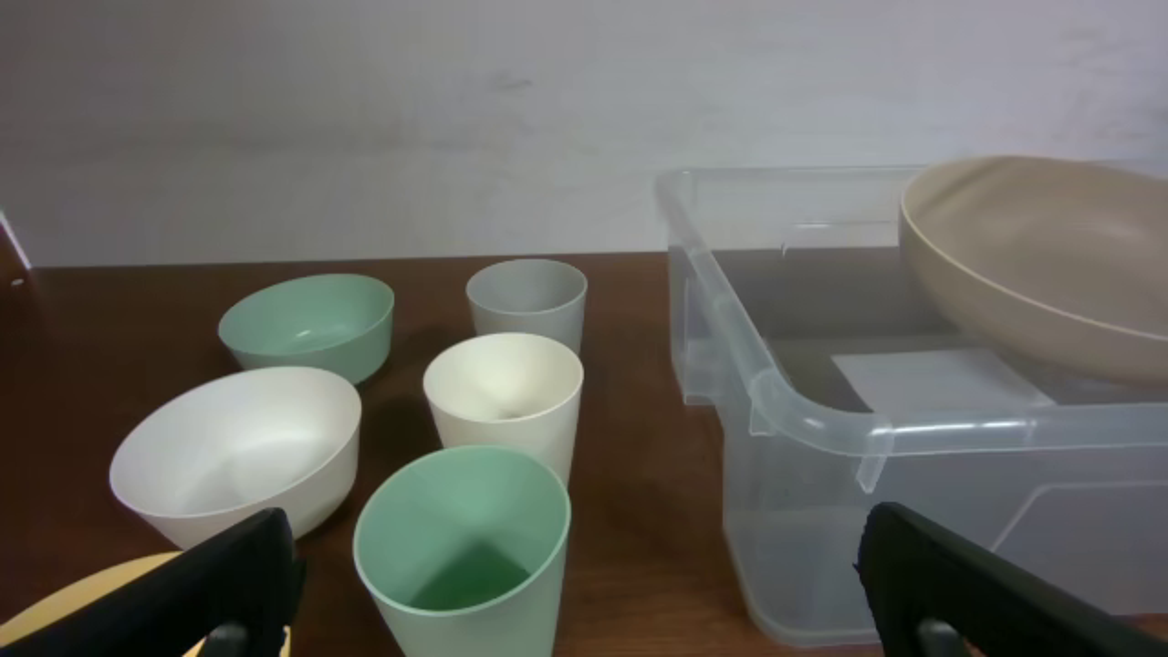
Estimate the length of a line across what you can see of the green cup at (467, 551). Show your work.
True size ≈ 7.3 cm
Edges: (353, 551), (566, 551)
Size in pixels = 566 - 353 = 213 px
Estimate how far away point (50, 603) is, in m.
0.23
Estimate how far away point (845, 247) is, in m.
0.42
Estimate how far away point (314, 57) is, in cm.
52.5
